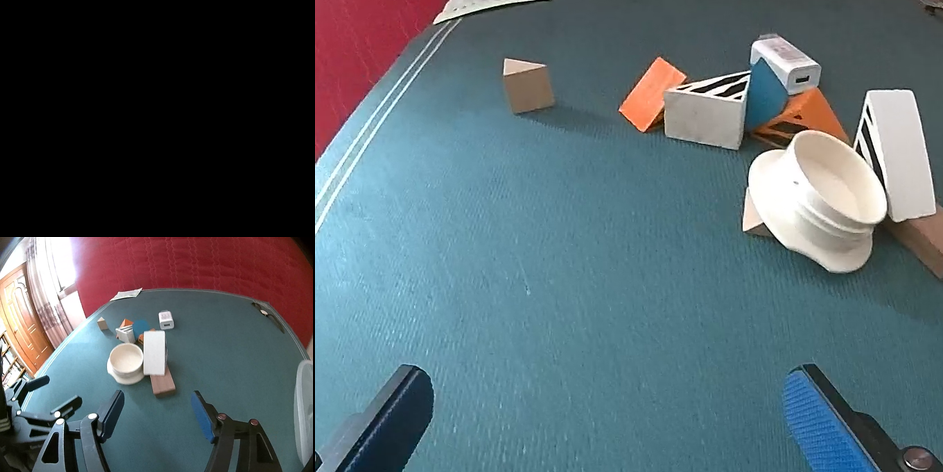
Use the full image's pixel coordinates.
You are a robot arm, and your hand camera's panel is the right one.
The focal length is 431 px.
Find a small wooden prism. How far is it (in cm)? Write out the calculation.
Location: (529, 85)
Edge pixels: (502, 88), (549, 78)
Size in pixels = √((549 - 502)² + (88 - 78)²) = 48 px
Real size ≈ 3.1 cm
Depth = focal length × real size / size in pixels = 431 × 3.1 / 48 = 27.8 cm
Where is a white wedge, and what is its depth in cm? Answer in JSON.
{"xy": [709, 113], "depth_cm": 21.9}
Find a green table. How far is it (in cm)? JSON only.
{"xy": [539, 276], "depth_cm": 18.6}
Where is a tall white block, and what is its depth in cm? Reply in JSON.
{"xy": [896, 154], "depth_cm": 15.0}
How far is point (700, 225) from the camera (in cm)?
19.8
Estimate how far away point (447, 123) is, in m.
0.284
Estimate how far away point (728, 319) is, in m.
0.163
